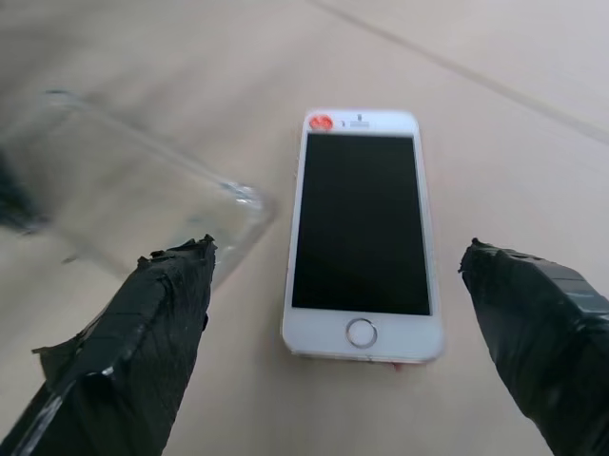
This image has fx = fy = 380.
Query: Find the distance between the point at (449, 430) and the white smartphone near (361, 234).
A) 7.1 centimeters
B) 14.1 centimeters
Result: A
Query: Does the point at (340, 355) appear closer to the camera than the point at (192, 175) in this picture?
A) Yes
B) No
Result: A
Query: Now find how far the point at (532, 269) is from the point at (385, 363).
A) 1.8 centimeters
B) 3.4 centimeters
C) 6.5 centimeters
Result: C
